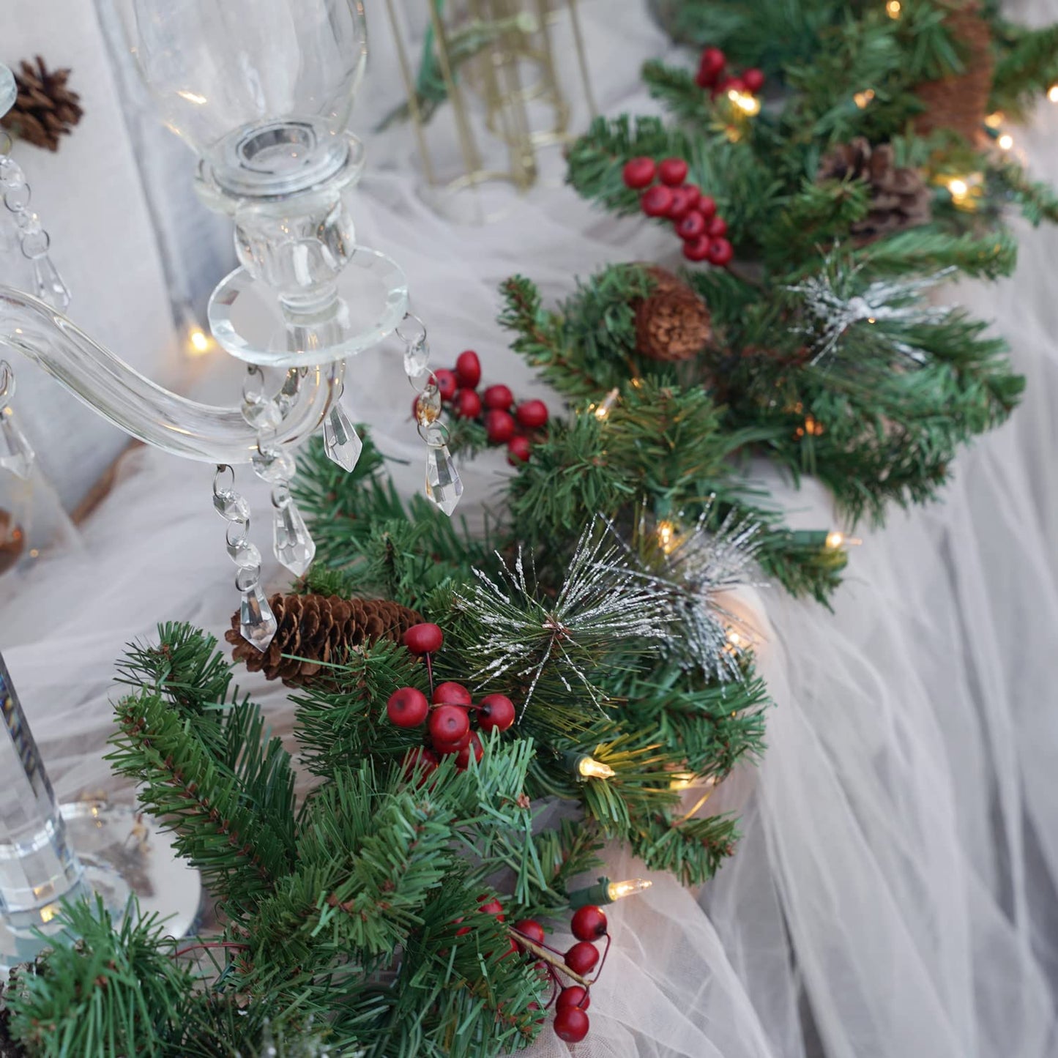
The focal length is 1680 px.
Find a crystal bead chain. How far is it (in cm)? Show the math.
Pixel: (278, 466)
Edges: (257, 367), (295, 575)
Span in pixels = √((295 − 257)² + (575 − 367)²) = 211 px
Actual span ≈ 9.6 cm
Depth = focal length × actual span / span in pixels = 1680 × 9.6 / 211 = 76.4 cm
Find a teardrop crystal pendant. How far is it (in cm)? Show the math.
Pixel: (291, 535)
Edges: (280, 490), (302, 573)
Span in pixels = √((302 − 280)² + (573 − 490)²) = 86 px
Actual span ≈ 4.0 cm
Depth = focal length × actual span / span in pixels = 1680 × 4.0 / 86 = 78.1 cm
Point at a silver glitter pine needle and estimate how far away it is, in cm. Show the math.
Pixel: (564, 616)
Edges: (482, 639), (655, 591)
Span in pixels = √((655 − 482)² + (639 − 591)²) = 180 px
Actual span ≈ 10.6 cm
Depth = focal length × actual span / span in pixels = 1680 × 10.6 / 180 = 98.9 cm
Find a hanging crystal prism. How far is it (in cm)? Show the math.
Pixel: (244, 561)
Edges: (221, 463), (263, 649)
Span in pixels = √((263 − 221)² + (649 − 463)²) = 191 px
Actual span ≈ 9.0 cm
Depth = focal length × actual span / span in pixels = 1680 × 9.0 / 191 = 79.2 cm
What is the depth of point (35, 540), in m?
1.299
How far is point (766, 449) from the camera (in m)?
1.323
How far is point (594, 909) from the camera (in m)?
0.959
